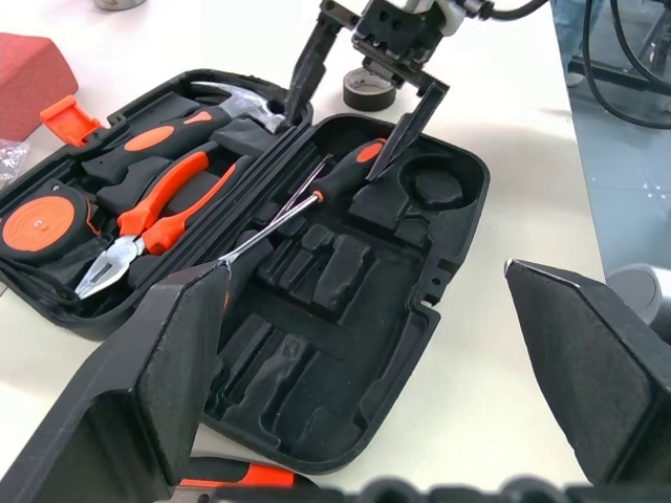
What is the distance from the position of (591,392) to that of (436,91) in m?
0.23

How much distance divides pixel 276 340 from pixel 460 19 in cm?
22.4

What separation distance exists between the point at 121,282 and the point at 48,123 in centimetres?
15.3

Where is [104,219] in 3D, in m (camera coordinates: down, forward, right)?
(-0.023, 0.280, -0.158)

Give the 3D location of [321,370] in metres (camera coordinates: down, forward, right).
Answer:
(0.065, 0.228, -0.008)

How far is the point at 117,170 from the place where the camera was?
297mm

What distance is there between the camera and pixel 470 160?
0.961 feet

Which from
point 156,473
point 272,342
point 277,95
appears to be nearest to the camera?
point 156,473

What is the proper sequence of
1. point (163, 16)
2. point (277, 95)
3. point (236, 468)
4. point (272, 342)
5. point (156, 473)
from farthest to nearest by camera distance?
point (163, 16) > point (277, 95) > point (272, 342) > point (236, 468) > point (156, 473)

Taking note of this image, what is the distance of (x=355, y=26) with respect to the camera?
0.26 m

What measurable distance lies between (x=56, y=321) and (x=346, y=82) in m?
0.31

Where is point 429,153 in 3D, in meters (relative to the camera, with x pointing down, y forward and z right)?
(-0.074, 0.308, 0.069)

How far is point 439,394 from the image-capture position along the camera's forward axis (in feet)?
0.76

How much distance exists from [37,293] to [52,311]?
1.9 centimetres

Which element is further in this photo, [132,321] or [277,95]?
[277,95]

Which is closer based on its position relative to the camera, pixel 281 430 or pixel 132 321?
pixel 132 321

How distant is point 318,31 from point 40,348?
261mm

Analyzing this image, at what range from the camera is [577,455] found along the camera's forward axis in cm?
7.4

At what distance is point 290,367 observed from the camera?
21.6 cm

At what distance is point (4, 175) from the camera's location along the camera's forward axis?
11.99 inches

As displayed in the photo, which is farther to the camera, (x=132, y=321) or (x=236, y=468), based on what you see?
(x=236, y=468)

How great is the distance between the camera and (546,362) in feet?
0.28

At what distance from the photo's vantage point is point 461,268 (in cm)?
28.0
